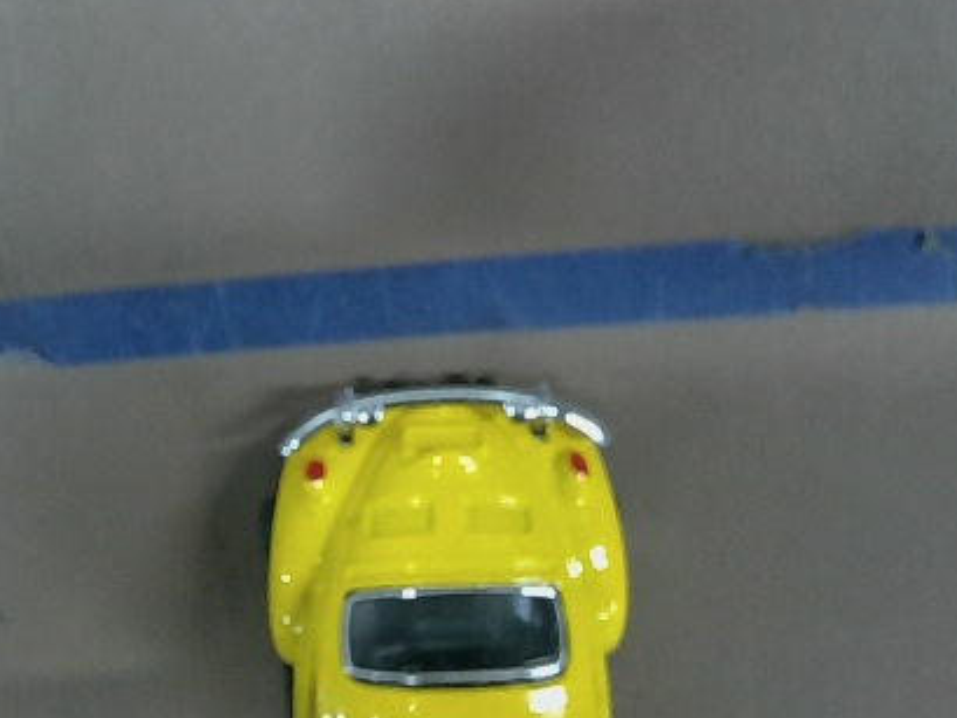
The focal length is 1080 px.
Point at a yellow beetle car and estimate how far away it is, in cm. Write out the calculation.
Location: (445, 569)
Edges: (293, 681), (607, 681)
Span in the image = 607 - 293 = 314 px
Real span ≈ 3.9 cm
Depth = focal length * real span / span in the image = 1080 * 3.9 / 314 = 13.4 cm
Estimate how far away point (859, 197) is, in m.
0.135
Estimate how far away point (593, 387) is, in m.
0.146
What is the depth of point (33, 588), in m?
0.164
